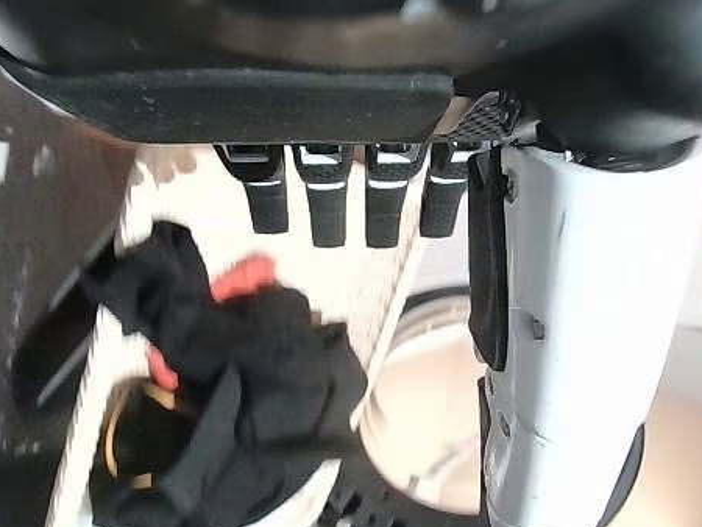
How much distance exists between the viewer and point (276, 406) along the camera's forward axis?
354 mm

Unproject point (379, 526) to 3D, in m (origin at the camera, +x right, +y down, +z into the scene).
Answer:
(0.030, 0.285, 0.537)

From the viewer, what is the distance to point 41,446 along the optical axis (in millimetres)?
598

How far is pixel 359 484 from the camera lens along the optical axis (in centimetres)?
57.8

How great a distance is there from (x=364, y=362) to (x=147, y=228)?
305 millimetres

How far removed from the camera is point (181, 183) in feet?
1.103

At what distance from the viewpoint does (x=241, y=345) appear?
0.343 m

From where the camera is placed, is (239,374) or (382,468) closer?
(239,374)

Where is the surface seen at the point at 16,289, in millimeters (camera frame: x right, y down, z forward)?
(-363, 29, 551)

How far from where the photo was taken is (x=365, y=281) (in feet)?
1.730

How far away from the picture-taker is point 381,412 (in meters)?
0.609

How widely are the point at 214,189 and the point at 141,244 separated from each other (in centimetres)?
9.1

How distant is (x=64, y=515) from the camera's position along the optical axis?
327 millimetres

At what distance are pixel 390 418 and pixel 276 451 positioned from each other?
0.289 metres

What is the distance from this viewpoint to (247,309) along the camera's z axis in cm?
37.1

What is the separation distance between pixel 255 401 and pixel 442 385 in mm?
425

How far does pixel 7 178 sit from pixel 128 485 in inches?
13.98

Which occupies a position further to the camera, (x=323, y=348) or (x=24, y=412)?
(x=24, y=412)

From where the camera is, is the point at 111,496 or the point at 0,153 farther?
the point at 0,153

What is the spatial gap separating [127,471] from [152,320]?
0.117 metres

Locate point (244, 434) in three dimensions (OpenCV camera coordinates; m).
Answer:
(-0.074, 0.117, 0.343)
